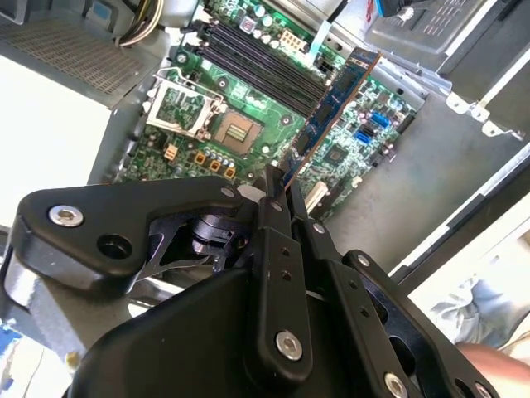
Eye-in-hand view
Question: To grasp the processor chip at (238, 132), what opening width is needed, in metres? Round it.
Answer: Around 0.04m

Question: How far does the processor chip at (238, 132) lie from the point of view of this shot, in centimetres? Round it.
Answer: Around 35cm

